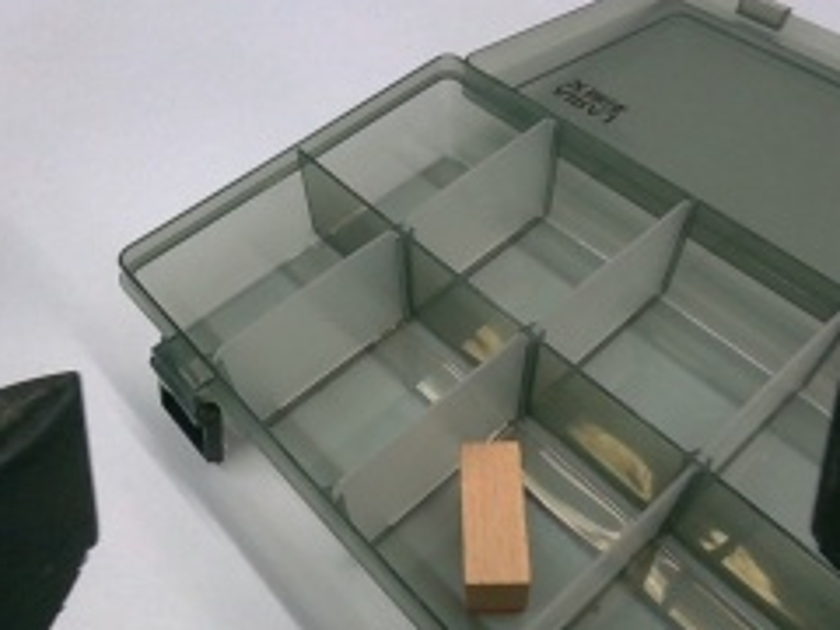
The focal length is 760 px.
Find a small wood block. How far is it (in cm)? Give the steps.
Pixel: (495, 533)
Opposite edges: (497, 442), (497, 610)
Span in pixels = 610 - 442 = 168 px
Real span ≈ 3.9 cm
Distance from the camera = focal length * real span / span in pixels = 760 * 3.9 / 168 = 17.6 cm
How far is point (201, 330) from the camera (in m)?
0.245
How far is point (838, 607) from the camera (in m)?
0.155
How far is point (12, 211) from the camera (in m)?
0.284
